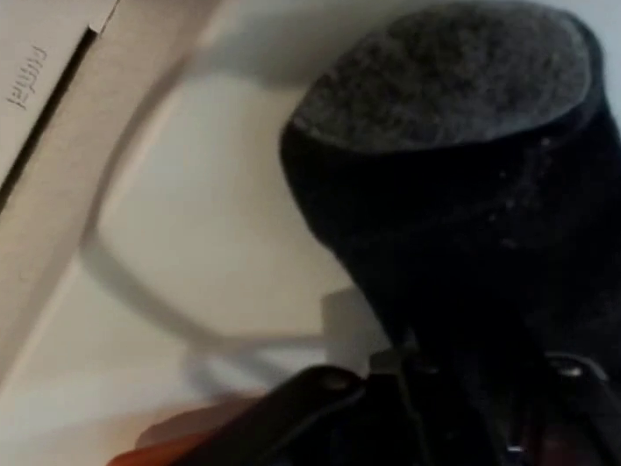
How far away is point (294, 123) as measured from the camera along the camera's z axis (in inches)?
5.72

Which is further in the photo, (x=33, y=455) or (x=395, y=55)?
(x=33, y=455)

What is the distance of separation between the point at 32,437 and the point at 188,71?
0.098 metres

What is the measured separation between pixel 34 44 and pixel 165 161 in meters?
0.173

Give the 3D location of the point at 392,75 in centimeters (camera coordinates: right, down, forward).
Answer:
(1.8, -3.5, 14.3)

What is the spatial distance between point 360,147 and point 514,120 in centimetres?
3.5

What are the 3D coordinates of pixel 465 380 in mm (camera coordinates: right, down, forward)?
(35, 34, 144)

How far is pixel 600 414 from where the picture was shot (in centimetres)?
10.1

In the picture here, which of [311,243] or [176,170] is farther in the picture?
[311,243]

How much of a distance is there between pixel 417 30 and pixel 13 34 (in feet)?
0.656

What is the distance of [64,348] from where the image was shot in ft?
0.508

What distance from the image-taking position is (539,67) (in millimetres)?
143

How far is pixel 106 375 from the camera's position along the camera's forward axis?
163 millimetres

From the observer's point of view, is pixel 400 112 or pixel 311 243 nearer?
pixel 400 112

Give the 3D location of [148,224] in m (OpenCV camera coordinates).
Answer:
(-0.036, -0.002, 0.149)

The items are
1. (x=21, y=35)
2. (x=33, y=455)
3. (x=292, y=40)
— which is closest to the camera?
(x=292, y=40)

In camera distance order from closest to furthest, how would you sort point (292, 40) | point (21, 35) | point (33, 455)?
point (292, 40) < point (33, 455) < point (21, 35)

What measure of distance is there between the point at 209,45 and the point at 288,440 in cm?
8.1

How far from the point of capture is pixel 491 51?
0.143m

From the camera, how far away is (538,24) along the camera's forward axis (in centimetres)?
14.5

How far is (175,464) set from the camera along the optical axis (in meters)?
0.097

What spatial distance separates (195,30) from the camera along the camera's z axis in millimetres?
137

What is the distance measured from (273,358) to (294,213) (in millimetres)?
46
